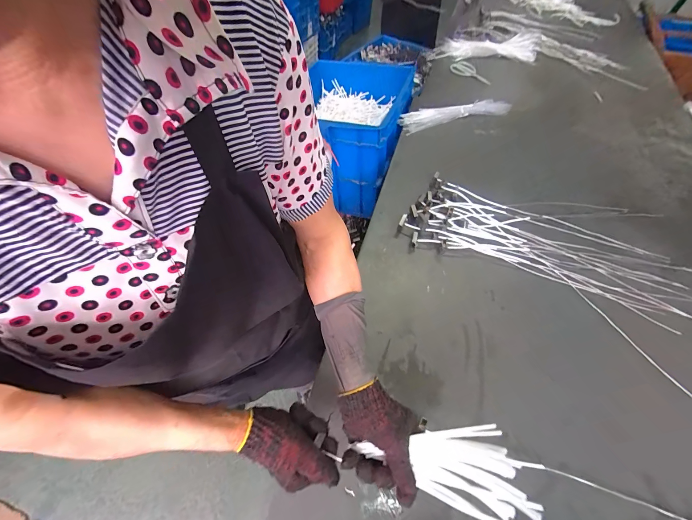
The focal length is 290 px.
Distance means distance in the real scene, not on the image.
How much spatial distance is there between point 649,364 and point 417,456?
53.0 centimetres

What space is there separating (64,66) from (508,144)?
131.1 cm

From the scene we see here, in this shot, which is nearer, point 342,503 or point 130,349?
point 130,349

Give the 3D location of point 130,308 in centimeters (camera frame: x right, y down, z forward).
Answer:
(-16.6, 3.8, 22.3)

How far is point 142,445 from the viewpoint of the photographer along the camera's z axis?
0.31 metres

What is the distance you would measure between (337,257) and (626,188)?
3.373ft

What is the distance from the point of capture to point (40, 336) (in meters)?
0.20

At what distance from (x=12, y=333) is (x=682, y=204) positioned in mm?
1304

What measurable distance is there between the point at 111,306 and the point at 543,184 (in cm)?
116.5

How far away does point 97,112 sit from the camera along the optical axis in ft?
0.50

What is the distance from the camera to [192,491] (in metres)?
1.02

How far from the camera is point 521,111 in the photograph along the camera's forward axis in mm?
1135

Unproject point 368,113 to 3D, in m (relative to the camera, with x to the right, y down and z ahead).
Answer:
(0.086, -0.569, 1.127)

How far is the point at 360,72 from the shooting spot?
1226 mm

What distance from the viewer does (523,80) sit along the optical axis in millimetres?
1267

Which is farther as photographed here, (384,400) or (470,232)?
(470,232)

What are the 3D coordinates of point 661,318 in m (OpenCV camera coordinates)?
(0.656, 0.122, 0.605)

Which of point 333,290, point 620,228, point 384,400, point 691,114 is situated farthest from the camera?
point 691,114

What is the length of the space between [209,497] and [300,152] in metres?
1.26

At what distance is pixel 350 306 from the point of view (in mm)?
404

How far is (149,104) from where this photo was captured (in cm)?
16.1

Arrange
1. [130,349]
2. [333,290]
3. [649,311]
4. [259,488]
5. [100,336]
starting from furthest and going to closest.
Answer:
1. [259,488]
2. [649,311]
3. [333,290]
4. [130,349]
5. [100,336]

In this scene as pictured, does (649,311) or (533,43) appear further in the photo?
(533,43)
